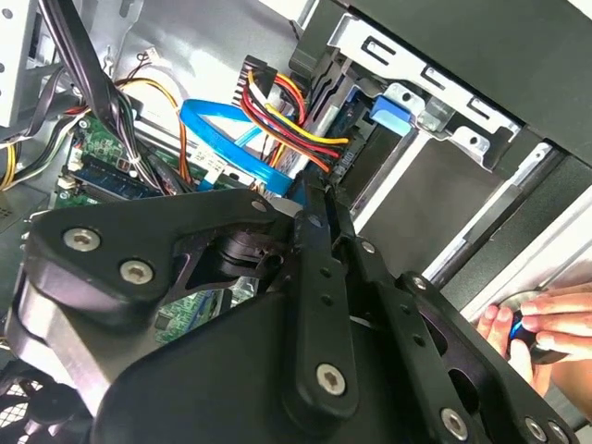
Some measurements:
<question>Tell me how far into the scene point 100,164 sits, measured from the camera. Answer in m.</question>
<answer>0.304 metres</answer>
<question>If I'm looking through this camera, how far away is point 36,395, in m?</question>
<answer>0.316 metres</answer>
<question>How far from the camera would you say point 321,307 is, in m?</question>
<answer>0.078 metres</answer>
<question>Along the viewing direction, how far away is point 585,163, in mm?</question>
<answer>144 millimetres</answer>
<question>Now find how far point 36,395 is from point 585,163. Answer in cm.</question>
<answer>41.9 centimetres</answer>
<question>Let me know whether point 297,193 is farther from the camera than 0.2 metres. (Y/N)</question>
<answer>N</answer>
